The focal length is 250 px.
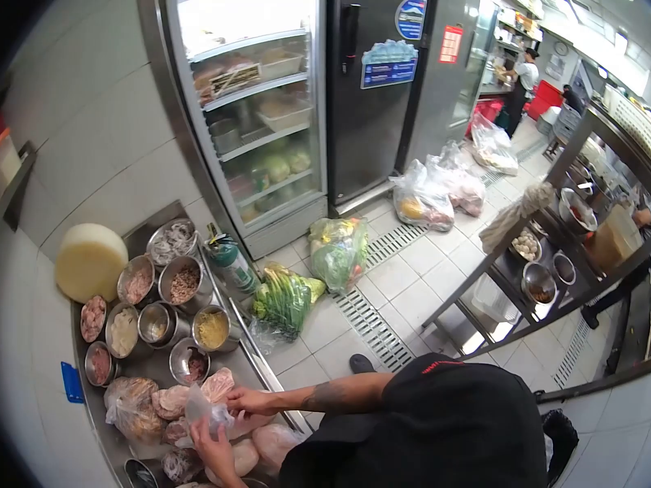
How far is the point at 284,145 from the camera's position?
1.592 m

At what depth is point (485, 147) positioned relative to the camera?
2.377 metres

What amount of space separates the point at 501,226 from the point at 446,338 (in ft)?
3.150

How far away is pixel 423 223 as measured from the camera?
6.235ft

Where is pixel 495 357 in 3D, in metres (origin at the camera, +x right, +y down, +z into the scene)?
(1.153, 0.780, 1.305)

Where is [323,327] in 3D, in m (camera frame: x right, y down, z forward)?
(-0.021, 0.528, 1.531)

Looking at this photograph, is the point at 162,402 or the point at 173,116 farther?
the point at 173,116

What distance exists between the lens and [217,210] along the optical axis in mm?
1075

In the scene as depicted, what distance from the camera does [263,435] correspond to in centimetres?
50.7

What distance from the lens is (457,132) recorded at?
87.93 inches

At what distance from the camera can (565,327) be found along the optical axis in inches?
49.14

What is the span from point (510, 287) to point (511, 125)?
370.9 centimetres

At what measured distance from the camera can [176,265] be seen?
77.9 cm

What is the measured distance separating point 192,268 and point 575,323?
2665 mm

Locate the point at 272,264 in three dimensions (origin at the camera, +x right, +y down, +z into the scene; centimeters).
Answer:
(-33.4, 13.0, 157.1)

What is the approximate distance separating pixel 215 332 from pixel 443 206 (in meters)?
1.875

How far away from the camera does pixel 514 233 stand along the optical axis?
2.025ft

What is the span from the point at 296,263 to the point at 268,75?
4.029ft

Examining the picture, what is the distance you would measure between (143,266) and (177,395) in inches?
21.64
